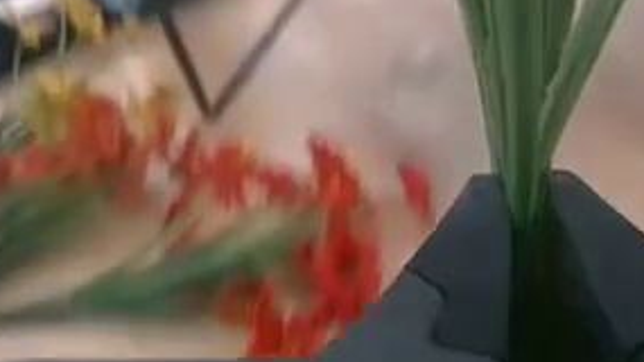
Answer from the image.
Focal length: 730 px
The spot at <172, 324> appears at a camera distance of 417mm.
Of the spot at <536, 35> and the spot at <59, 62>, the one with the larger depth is the spot at <59, 62>.
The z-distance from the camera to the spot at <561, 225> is 86mm.
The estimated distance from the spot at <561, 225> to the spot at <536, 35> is 25mm.
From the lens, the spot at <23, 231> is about 489mm away.
